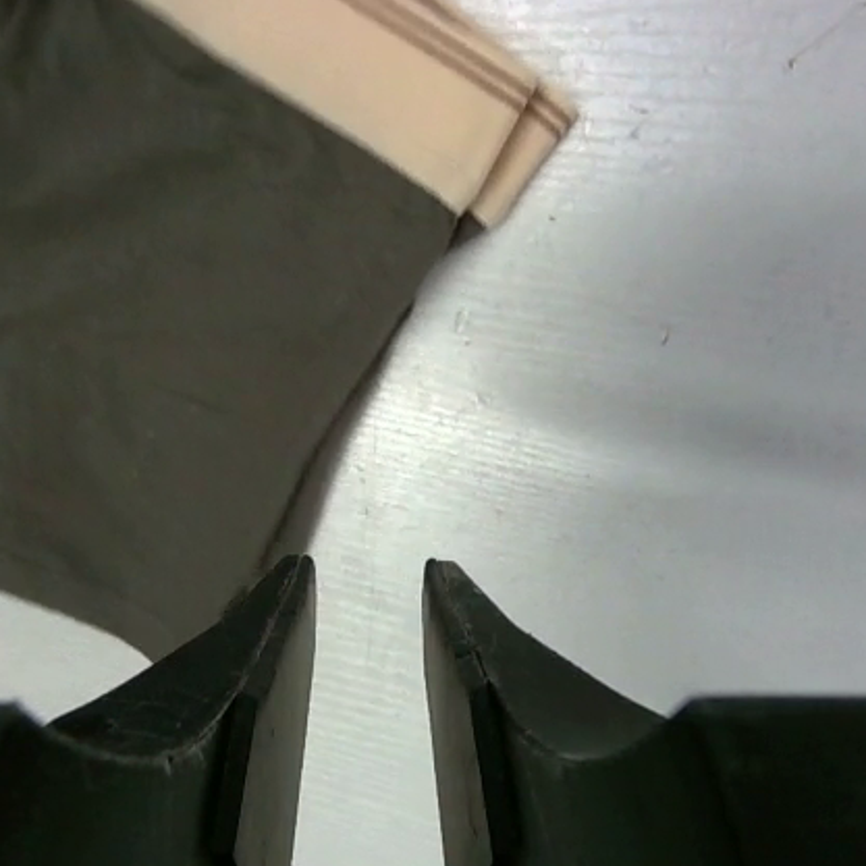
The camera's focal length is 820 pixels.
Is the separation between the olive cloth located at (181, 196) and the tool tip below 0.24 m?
yes
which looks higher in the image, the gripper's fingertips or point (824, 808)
the gripper's fingertips
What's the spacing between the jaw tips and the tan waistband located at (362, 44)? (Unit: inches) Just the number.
5.6
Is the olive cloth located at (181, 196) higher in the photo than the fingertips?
yes
